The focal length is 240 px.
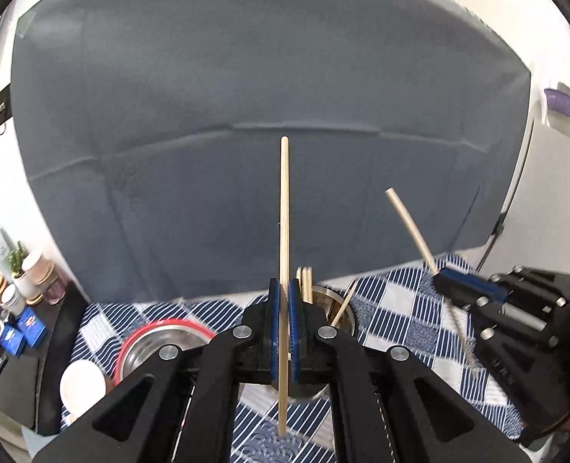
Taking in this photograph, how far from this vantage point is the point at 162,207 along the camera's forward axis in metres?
0.30

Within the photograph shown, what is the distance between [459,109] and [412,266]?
1.241 feet

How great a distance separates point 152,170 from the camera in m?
0.27

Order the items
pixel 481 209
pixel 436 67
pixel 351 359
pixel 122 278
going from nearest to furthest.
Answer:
pixel 351 359
pixel 436 67
pixel 122 278
pixel 481 209

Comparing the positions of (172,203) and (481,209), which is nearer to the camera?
(172,203)

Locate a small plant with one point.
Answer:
[19,261]

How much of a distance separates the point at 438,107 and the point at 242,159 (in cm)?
33.8

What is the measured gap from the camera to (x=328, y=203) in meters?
0.36

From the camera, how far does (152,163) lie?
10.36 inches

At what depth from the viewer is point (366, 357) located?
0.218ft

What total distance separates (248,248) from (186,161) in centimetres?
17.3

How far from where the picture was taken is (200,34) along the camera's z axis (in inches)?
7.36

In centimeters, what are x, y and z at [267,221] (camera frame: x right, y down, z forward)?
(-2.7, -1.5, 35.9)

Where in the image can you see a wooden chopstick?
(283, 216)

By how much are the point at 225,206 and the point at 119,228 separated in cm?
18.1

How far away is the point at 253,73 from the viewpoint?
9.08 inches

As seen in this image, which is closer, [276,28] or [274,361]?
[274,361]

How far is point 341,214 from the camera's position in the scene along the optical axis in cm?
38.3

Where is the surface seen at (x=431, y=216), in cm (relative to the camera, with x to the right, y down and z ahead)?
(32.1, -3.2, 44.3)
